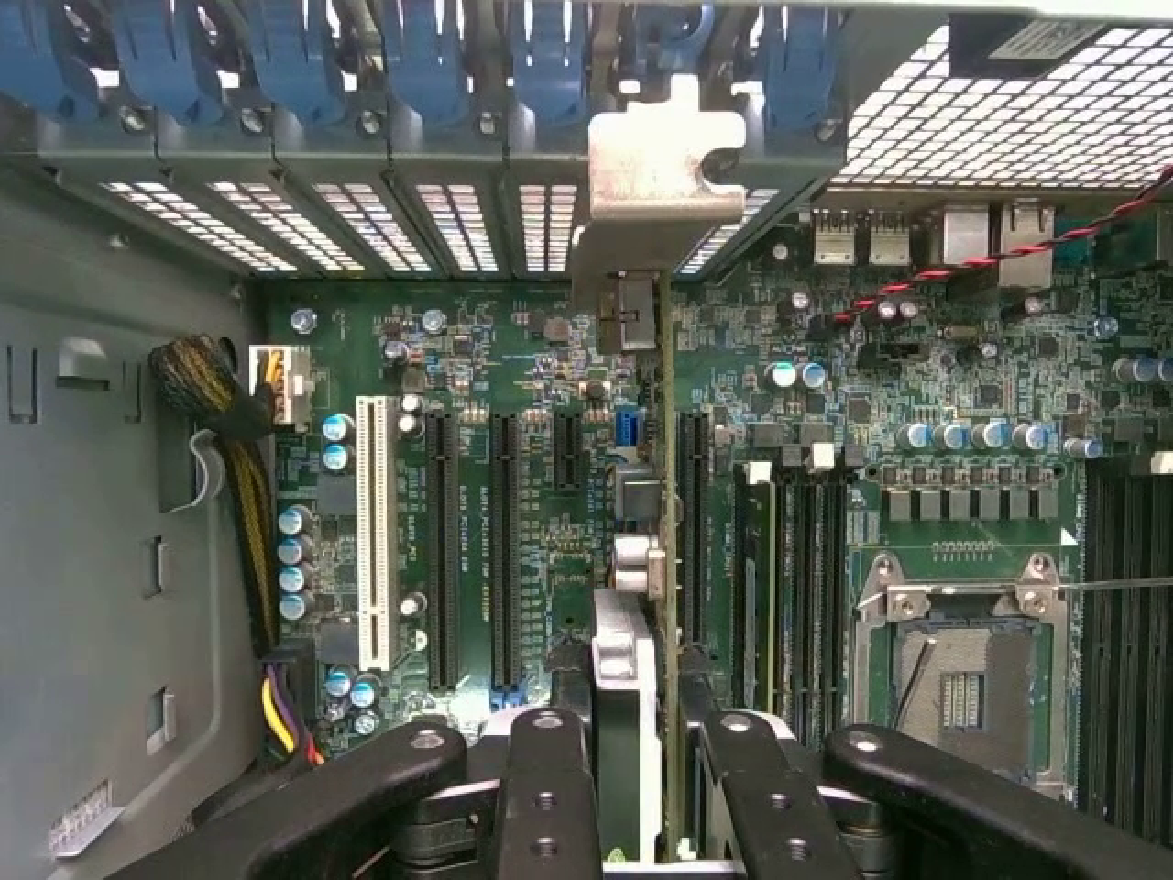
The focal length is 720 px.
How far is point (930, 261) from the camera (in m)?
0.23
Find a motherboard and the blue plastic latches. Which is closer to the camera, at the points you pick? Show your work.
Motherboard: pixel (534, 365), depth ≈ 24.0 cm
Blue plastic latches: pixel (424, 55), depth ≈ 11.5 cm
Depths: 11.5 < 24.0
Answer: blue plastic latches
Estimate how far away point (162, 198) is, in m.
0.15
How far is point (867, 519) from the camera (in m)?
0.25
